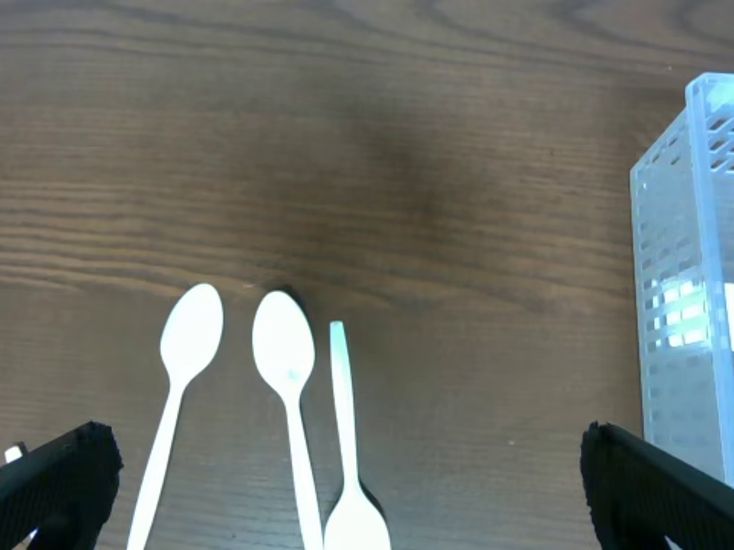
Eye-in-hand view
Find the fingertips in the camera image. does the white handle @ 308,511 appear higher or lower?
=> Lower.
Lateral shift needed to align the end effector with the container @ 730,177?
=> Right by 27.1 cm.
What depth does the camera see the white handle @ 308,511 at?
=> Roughly 29.3 cm.
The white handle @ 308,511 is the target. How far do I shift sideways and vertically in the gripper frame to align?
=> Left by 2.1 cm / down by 18.2 cm.
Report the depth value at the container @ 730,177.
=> Roughly 34.6 cm.
